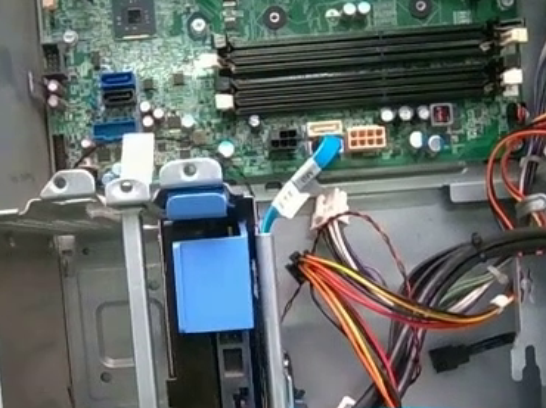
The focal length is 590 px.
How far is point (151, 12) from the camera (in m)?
0.294
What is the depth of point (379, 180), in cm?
30.7
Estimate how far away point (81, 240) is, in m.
0.314
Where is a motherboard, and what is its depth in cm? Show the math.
Pixel: (242, 39)
Opposite edges: (43, 48), (515, 48)
Size in the image = 515 - 43 = 472 px
True size ≈ 23.4 cm
Depth = focal length * true size / size in the image = 590 * 23.4 / 472 = 29.2 cm
